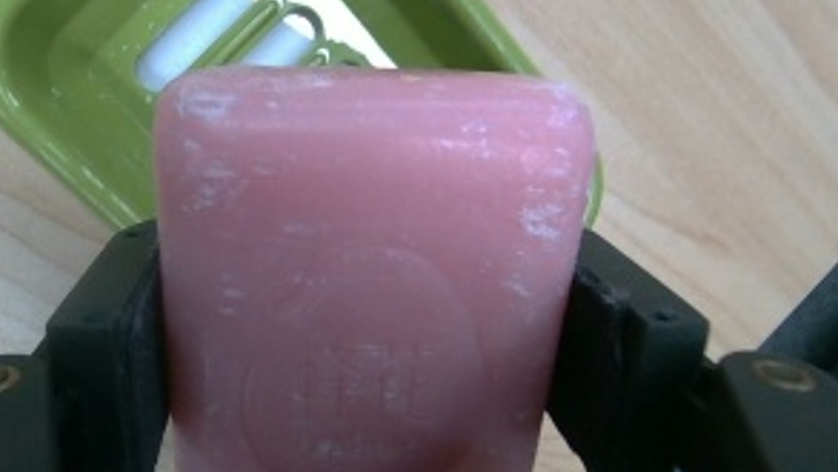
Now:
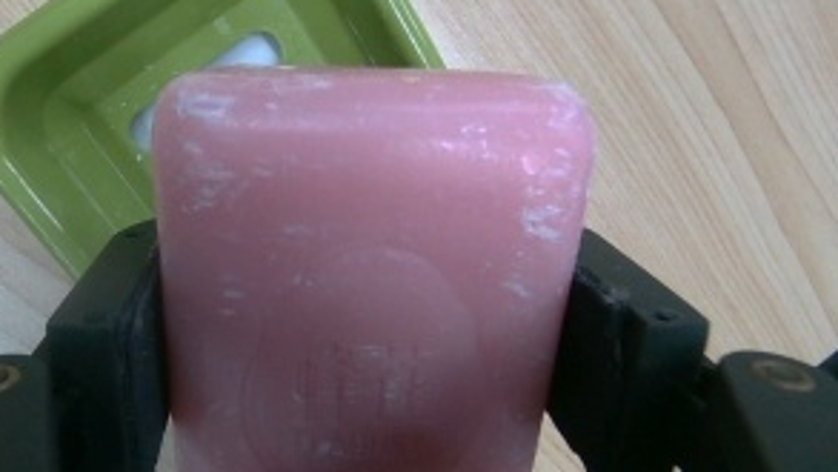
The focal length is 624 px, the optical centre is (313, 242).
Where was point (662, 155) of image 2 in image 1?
[680, 20]
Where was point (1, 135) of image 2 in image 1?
[8, 80]
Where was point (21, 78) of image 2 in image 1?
[19, 21]
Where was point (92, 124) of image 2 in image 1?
[98, 72]
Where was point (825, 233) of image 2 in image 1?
out of view
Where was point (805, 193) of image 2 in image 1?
out of view
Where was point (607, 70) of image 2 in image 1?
out of view
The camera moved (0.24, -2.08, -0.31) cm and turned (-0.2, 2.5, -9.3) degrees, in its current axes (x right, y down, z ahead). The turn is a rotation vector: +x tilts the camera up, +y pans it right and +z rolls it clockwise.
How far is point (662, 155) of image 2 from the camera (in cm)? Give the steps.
Match in image 1: (680, 20)
Lens distortion: small
With the camera's turn undone = (680, 20) rotated by (0.2, -2.5, 9.3) degrees = (675, 82)
Shift in y = 82 − 155 = -73 px
Pixels from centre = 82 − 242 = -160 px
Depth = (focal length × move down − pixels from centre × move ahead) / shift = (624 × (-2.08) − (-160) × (-0.31)) / (-73) = (-1297.92 − 49.6) / (-73) = -1347.52 / (-73) = 18.5 cm
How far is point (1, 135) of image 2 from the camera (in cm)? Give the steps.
Match in image 1: (8, 80)
Lens distortion: small
With the camera's turn undone = (8, 80) rotated by (0.2, -2.5, 9.3) degrees = (5, 24)
Shift in y = 24 − 135 = -111 px
Pixels from centre = 24 − 242 = -218 px
Depth = (focal length × move down − pixels from centre × move ahead) / shift = (624 × (-2.08) − (-218) × (-0.31)) / (-111) = (-1297.92 − 67.58) / (-111) = -1365.5 / (-111) = 12.3 cm
